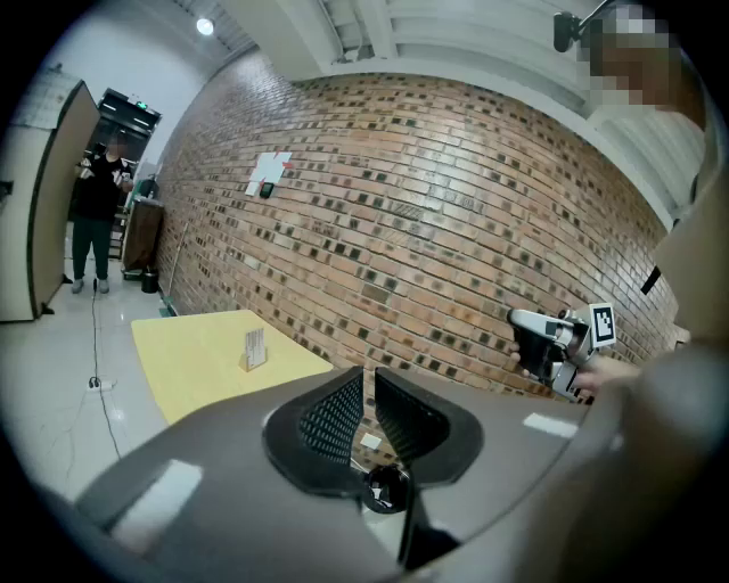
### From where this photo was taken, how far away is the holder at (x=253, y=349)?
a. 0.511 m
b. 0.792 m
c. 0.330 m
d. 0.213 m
a

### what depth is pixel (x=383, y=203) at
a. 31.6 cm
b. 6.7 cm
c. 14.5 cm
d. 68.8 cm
d

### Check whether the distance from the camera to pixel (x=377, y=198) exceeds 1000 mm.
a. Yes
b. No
b

